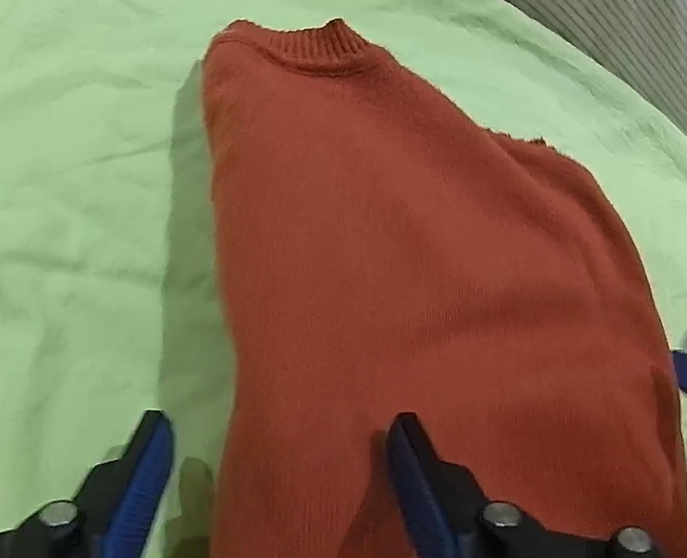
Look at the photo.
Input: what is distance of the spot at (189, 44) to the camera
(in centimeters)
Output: About 23.5 cm.
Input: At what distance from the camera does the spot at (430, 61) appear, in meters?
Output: About 0.312 m.
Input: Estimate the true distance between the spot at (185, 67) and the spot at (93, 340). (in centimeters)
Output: About 15.8 cm.
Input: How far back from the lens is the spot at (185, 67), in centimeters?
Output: About 22.8 cm.
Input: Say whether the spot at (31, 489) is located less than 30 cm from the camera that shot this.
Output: Yep.
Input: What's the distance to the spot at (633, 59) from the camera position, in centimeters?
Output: About 38.9 cm.
